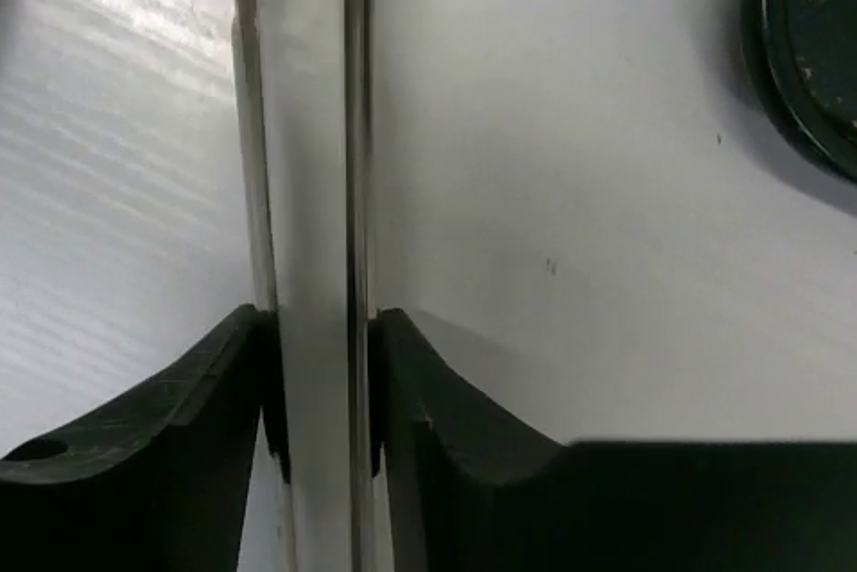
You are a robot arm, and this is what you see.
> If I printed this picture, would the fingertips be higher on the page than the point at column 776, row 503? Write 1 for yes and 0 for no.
1
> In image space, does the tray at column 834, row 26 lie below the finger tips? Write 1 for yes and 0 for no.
0
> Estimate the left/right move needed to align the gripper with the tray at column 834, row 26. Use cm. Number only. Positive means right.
11.0
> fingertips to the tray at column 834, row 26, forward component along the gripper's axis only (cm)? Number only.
5.0
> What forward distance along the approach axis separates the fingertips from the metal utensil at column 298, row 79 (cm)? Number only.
3.7
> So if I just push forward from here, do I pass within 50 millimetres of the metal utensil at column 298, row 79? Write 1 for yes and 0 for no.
1
